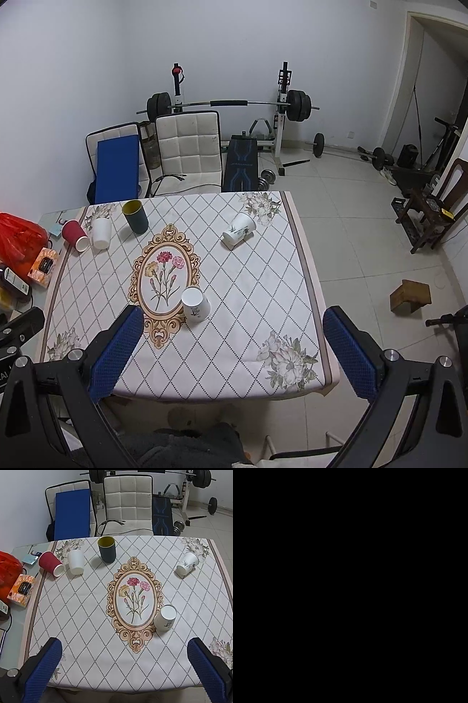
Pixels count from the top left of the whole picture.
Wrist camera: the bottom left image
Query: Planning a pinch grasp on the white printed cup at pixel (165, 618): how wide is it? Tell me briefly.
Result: It's about 0.065 meters across.
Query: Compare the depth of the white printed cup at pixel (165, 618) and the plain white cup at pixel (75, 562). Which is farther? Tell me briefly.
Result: The more distant is the plain white cup.
